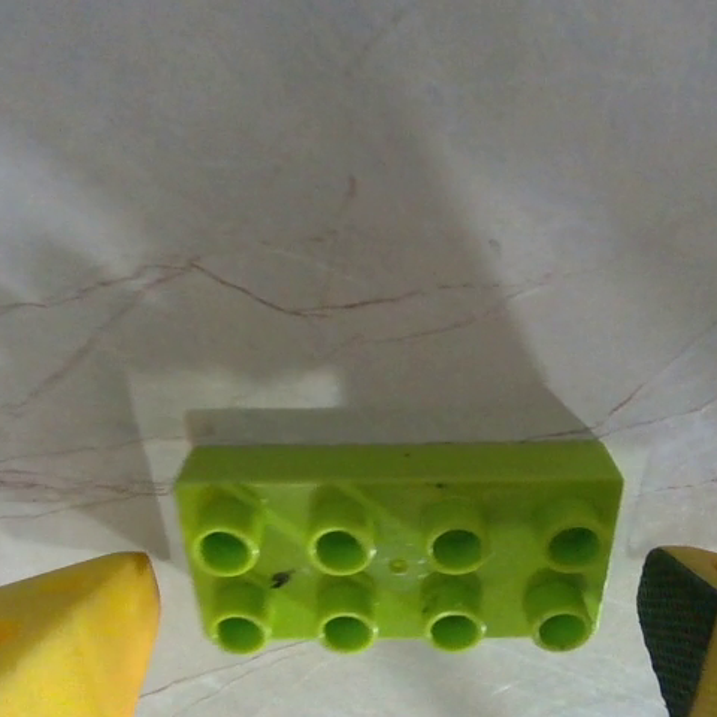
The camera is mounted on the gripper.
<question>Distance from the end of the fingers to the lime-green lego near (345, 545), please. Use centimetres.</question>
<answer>1.5</answer>
